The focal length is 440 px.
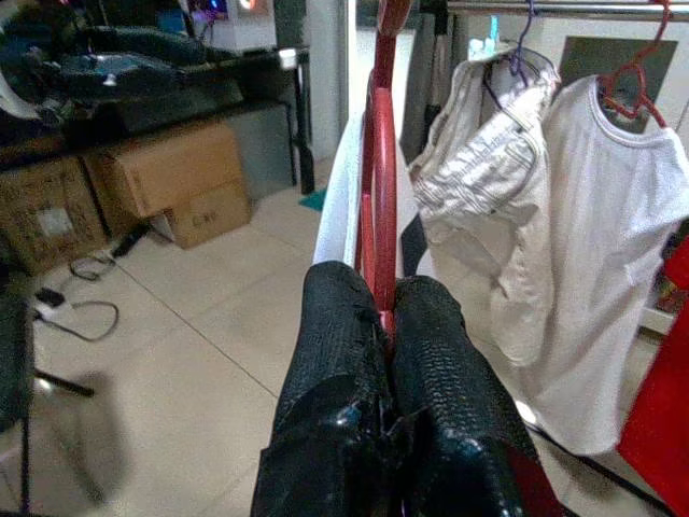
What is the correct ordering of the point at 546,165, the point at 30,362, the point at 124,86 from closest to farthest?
1. the point at 124,86
2. the point at 546,165
3. the point at 30,362

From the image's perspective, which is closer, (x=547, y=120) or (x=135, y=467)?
(x=547, y=120)

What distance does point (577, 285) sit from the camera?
0.676m

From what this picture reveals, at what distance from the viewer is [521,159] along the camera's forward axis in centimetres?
58.8

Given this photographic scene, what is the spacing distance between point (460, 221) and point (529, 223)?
107mm

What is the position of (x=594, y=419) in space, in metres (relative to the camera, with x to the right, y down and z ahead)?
(0.406, 0.265, 0.696)

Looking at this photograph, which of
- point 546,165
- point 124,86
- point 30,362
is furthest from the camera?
point 30,362

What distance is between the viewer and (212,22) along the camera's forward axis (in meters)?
1.406

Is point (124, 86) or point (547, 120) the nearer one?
point (124, 86)

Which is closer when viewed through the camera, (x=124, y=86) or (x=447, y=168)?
(x=124, y=86)

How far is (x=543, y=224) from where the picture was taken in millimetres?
609

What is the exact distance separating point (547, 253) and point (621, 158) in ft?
0.522

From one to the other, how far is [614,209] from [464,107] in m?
0.301

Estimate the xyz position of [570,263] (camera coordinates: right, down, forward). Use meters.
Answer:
(0.358, 0.012, 0.682)

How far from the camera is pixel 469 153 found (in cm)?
63.3

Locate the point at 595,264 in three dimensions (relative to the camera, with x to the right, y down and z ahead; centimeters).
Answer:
(37.3, 1.3, 63.6)

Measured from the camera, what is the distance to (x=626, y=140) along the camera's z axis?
0.573 metres

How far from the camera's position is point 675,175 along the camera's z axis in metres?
0.503

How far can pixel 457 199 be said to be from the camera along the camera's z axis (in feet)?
2.179

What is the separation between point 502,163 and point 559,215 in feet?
0.536

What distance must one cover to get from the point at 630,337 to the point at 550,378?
7.93 inches

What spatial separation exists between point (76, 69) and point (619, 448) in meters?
0.957

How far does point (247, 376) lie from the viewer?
3.756ft
